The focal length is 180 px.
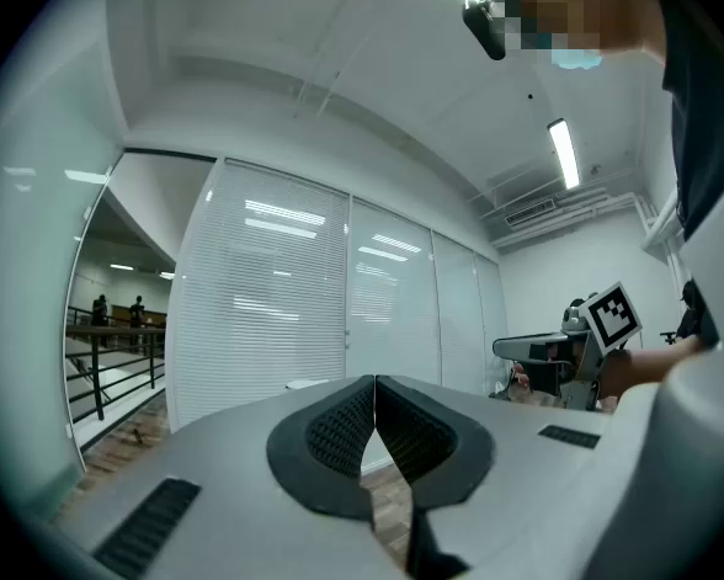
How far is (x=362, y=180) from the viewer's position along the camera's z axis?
1.79 meters

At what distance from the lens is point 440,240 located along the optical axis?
2.32 m

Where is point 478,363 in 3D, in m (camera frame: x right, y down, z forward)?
(1.700, 1.106, 2.348)

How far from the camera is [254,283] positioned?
3.786 feet

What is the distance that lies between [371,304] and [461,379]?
1.65 meters

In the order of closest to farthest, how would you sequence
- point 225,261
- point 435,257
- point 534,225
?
point 225,261, point 435,257, point 534,225

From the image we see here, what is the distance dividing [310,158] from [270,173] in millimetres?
434

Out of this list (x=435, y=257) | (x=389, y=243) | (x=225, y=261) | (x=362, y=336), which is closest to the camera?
(x=225, y=261)

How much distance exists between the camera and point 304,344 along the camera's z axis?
4.107 feet

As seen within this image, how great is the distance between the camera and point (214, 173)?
3.481ft

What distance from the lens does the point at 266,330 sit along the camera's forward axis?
1.14 meters

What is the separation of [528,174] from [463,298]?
254.9 cm

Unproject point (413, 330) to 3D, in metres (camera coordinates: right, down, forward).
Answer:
(0.504, 0.407, 1.778)

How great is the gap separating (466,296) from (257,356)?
2.56m

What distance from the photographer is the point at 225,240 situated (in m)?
1.09

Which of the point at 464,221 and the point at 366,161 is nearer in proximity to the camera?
the point at 366,161

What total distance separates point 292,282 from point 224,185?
0.93 m

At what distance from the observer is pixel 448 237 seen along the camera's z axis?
95.24 inches

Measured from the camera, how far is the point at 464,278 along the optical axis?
2.49 meters

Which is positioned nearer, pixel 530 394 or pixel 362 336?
pixel 362 336

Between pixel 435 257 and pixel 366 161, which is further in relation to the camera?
pixel 435 257

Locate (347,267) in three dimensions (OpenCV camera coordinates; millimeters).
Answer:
(-118, -184, 1528)

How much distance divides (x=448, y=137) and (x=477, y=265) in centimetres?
204.2
